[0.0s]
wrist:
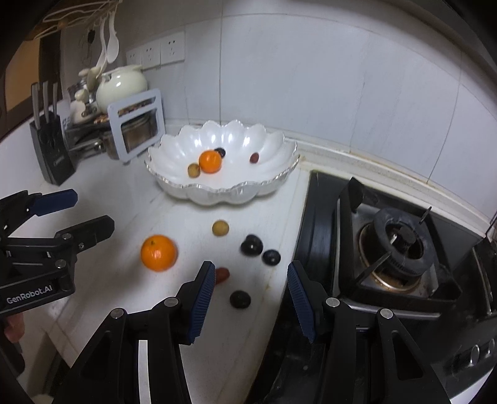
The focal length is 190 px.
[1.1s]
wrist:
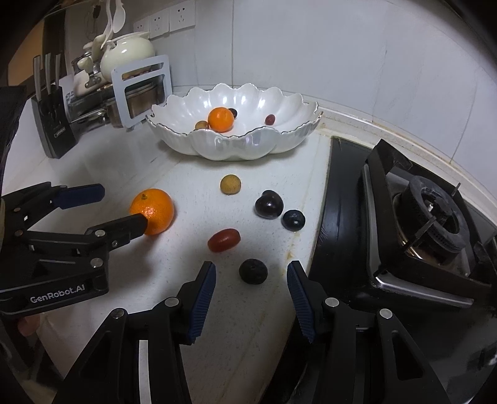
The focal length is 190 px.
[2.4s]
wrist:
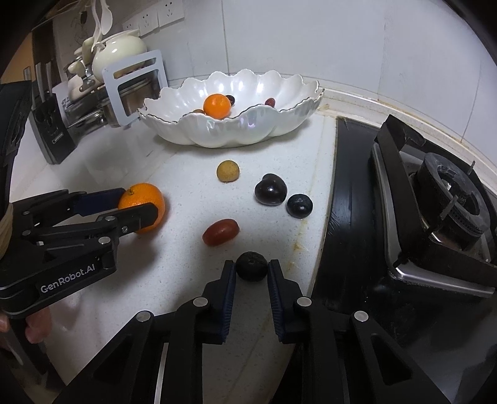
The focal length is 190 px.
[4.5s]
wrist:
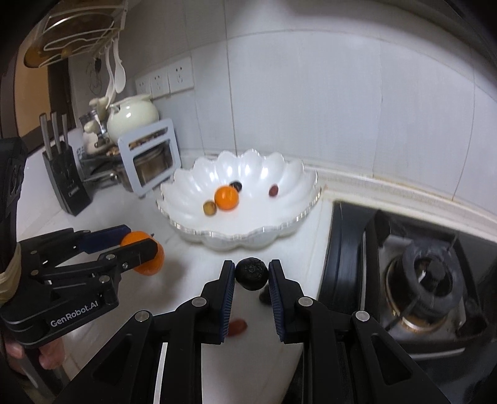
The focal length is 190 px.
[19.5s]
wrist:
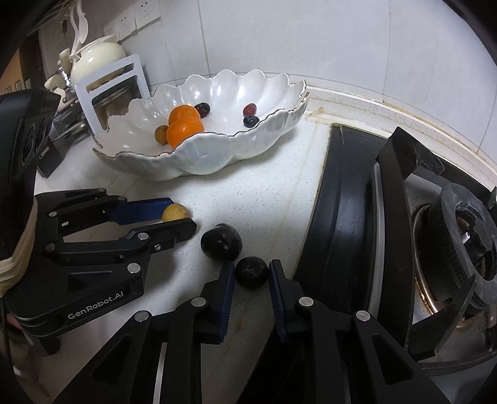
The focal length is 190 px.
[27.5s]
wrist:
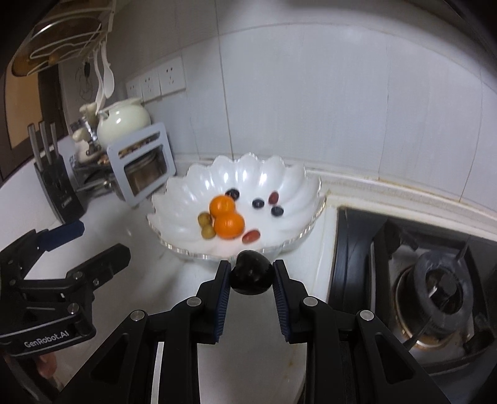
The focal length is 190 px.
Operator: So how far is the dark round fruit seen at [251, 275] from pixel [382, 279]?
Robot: 16.5 centimetres
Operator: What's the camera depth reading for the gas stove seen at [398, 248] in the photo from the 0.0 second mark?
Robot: 20.7 centimetres
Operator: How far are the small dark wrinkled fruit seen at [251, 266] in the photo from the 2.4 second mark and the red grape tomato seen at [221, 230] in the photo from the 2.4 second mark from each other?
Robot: 3.7 centimetres
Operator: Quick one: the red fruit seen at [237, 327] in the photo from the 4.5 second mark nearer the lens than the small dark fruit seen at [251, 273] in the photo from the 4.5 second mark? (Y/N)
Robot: N
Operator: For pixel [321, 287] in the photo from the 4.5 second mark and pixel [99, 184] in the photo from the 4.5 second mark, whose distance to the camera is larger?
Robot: pixel [99, 184] in the photo from the 4.5 second mark
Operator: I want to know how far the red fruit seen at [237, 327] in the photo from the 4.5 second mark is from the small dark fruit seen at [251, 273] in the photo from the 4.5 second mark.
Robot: 10.5 centimetres
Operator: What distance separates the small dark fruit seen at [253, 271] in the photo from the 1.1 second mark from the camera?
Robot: 14.5 centimetres
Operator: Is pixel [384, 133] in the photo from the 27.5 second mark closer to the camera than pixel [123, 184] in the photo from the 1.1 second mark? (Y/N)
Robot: N
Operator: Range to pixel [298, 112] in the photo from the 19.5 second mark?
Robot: 16.1 centimetres
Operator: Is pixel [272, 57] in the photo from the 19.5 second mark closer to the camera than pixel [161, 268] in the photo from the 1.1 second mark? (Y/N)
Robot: N
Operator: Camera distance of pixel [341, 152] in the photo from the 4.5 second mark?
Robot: 37.1 centimetres
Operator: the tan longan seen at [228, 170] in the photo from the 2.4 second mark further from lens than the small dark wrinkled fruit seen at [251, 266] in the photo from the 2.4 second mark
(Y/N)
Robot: Y
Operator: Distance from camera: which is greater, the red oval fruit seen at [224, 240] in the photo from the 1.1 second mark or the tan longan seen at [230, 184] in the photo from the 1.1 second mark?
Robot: the tan longan
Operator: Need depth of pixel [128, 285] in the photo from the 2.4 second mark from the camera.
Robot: 12.8 centimetres
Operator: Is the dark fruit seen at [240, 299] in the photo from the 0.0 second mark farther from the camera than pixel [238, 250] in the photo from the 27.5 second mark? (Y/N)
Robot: N
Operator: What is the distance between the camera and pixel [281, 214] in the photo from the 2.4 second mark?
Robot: 16.6 centimetres
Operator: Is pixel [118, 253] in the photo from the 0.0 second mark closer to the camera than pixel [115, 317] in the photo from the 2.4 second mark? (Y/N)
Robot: N
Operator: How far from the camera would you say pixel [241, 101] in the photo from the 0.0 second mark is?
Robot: 41.4 centimetres
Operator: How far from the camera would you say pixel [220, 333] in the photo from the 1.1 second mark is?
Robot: 12.1 centimetres
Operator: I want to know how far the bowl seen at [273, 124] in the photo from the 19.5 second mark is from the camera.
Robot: 13.8 centimetres
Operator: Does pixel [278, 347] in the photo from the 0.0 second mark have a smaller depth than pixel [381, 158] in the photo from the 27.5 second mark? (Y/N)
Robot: Y
